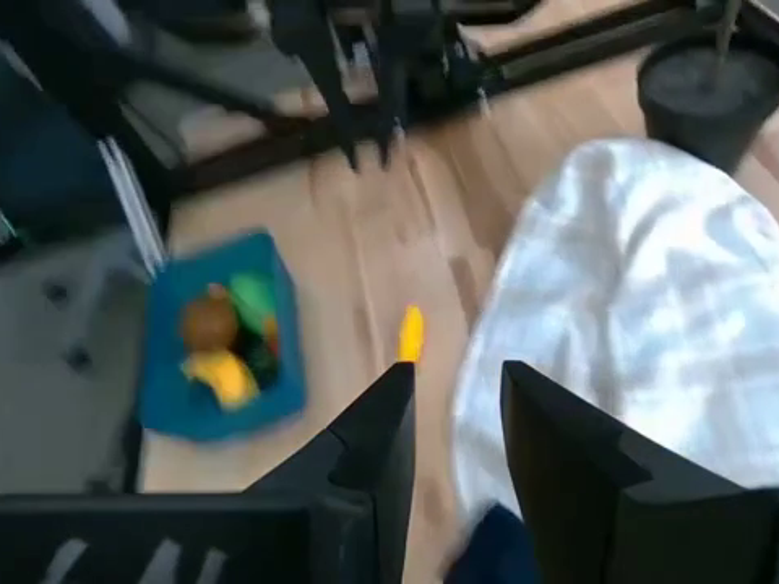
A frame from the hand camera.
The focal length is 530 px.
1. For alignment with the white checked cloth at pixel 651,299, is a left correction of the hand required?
No.
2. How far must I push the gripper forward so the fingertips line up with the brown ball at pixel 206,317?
33.0 cm.
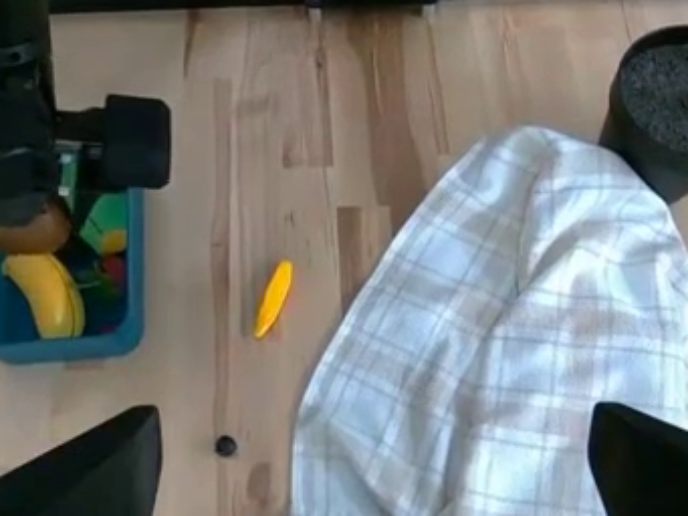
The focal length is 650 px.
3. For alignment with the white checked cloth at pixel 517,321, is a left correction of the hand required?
No.
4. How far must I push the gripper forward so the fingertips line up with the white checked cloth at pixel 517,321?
36.1 cm.
